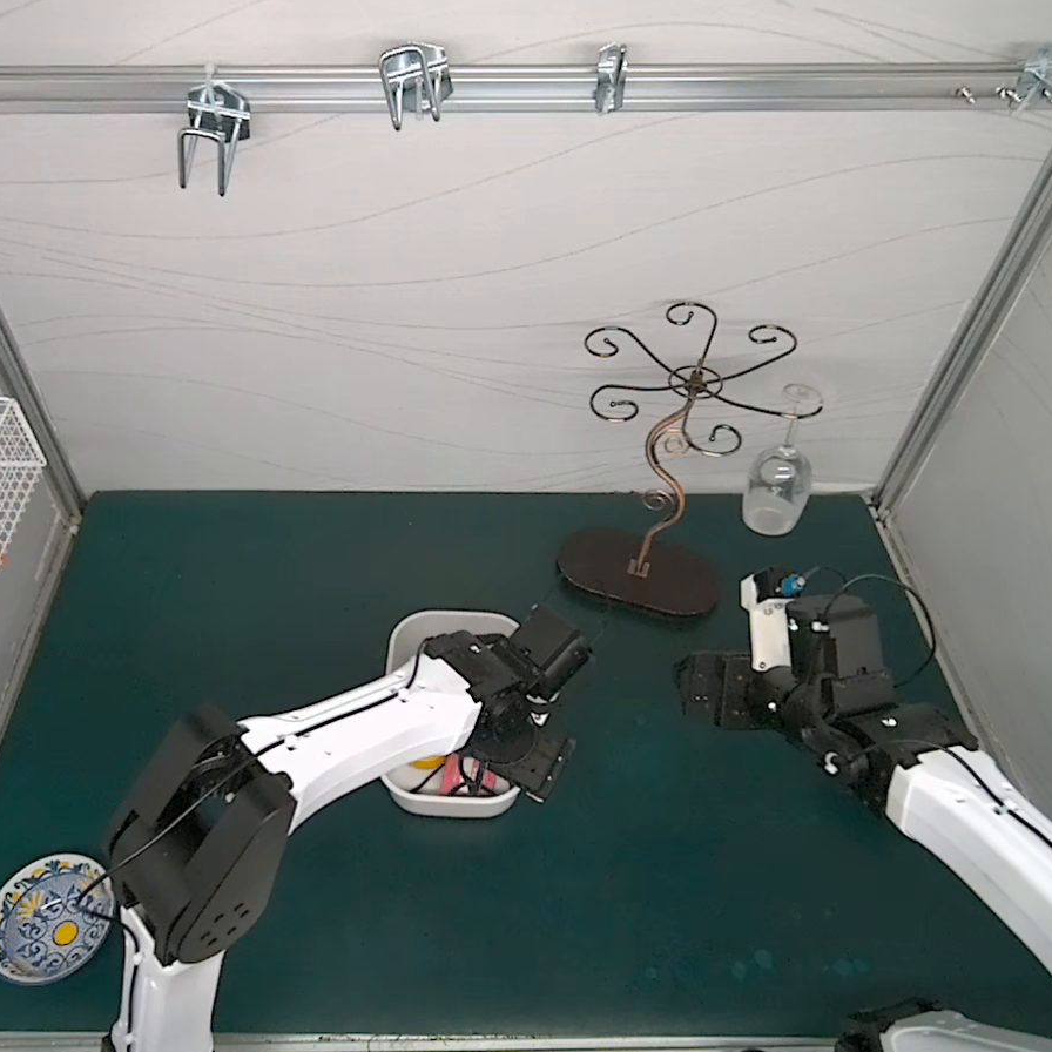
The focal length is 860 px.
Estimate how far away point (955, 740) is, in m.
0.589
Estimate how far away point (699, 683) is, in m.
0.781
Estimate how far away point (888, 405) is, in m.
1.156
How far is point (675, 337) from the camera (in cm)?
94.9
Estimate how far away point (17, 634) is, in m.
1.118
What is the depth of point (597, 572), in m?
1.133
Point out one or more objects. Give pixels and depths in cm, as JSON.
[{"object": "right base cable", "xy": [760, 1051], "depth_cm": 75.2}, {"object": "copper scroll glass stand", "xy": [608, 566], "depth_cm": 113.6}]
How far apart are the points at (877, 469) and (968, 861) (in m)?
0.836
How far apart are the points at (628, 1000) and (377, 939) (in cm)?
24.6
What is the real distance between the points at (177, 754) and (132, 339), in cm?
71.2
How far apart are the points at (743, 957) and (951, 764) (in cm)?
37.7
